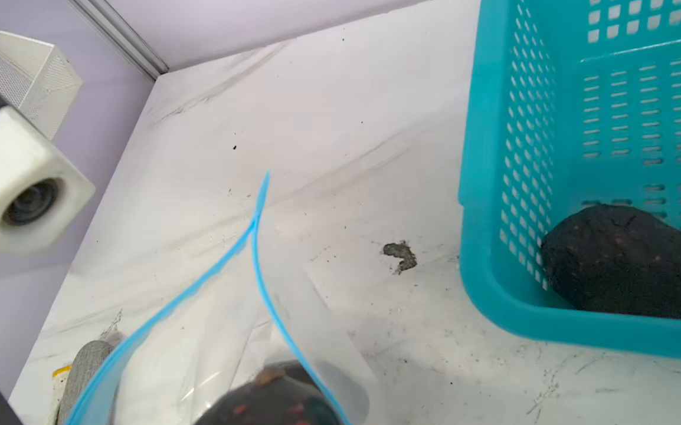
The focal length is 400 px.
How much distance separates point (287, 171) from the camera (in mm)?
442

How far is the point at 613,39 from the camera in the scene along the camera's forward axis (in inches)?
13.12

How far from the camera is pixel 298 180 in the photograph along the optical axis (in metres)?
0.430

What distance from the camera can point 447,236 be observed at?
0.333 meters

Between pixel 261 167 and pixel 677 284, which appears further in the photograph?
pixel 261 167

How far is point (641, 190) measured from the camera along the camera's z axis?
29.2 cm

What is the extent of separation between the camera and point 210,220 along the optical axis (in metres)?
0.462

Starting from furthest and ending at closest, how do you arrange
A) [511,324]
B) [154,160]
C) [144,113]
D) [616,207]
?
1. [144,113]
2. [154,160]
3. [616,207]
4. [511,324]

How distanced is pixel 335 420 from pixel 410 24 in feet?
1.464

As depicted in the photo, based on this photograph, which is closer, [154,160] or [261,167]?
[261,167]

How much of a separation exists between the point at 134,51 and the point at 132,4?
0.083 meters

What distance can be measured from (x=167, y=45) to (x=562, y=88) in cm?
60.9

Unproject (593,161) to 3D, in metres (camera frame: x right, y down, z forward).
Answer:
(0.168, -0.030, 0.312)

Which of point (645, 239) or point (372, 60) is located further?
point (372, 60)

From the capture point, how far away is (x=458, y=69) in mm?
404

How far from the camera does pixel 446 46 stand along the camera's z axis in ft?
1.386

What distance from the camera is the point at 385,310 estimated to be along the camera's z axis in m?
0.324

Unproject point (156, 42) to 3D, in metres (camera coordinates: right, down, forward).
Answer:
(-0.331, -0.285, 0.685)

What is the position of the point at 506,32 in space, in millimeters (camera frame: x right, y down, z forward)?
(91, -96, 260)

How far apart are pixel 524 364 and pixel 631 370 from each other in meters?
0.051

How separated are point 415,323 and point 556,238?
0.110 metres

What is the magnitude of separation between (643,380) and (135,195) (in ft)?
1.910

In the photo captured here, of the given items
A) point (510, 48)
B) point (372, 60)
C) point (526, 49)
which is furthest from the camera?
point (372, 60)
